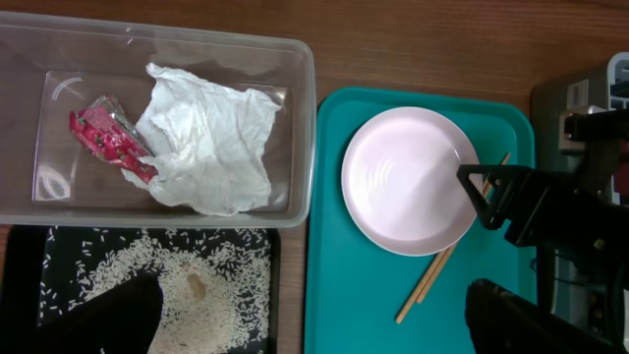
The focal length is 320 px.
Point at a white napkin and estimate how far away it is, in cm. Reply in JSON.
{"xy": [203, 126], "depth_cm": 37.3}
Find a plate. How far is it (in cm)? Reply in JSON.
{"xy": [407, 201], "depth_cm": 41.5}
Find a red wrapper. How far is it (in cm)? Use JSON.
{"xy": [101, 128], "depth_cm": 34.3}
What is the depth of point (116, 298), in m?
0.074
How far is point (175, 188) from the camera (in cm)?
32.9
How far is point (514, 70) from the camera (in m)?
0.468
